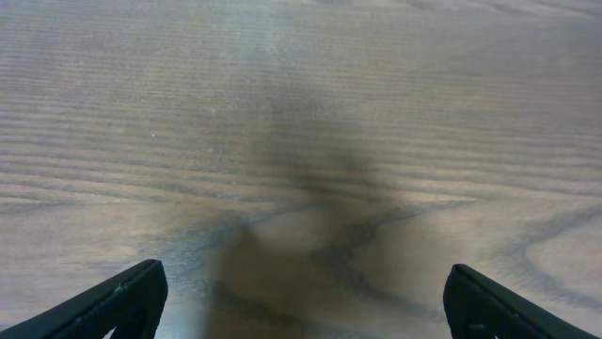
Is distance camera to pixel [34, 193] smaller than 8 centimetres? No.
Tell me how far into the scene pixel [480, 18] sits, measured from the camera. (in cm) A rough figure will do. Approximately 27 centimetres.
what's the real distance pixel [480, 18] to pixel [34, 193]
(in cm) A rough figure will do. roughly 37 centimetres
